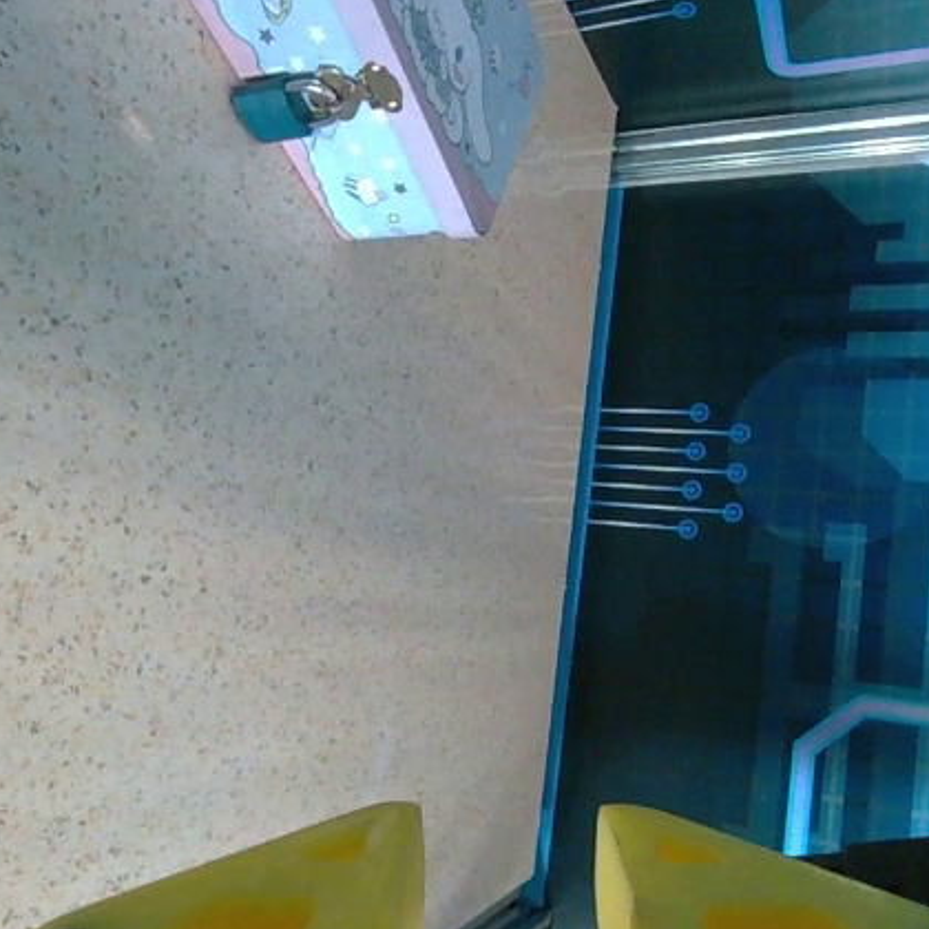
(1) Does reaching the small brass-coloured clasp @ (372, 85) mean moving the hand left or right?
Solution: left
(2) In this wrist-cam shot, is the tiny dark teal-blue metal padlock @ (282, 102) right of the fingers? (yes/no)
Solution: no
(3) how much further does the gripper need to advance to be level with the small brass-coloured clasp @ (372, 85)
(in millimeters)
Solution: 305 mm
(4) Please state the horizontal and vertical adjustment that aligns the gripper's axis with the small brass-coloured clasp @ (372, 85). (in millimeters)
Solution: left 55 mm / up 74 mm
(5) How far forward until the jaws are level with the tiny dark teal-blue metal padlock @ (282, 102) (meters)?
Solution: 0.312 m
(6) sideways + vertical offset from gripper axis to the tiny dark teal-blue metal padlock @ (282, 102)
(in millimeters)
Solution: left 92 mm / up 68 mm
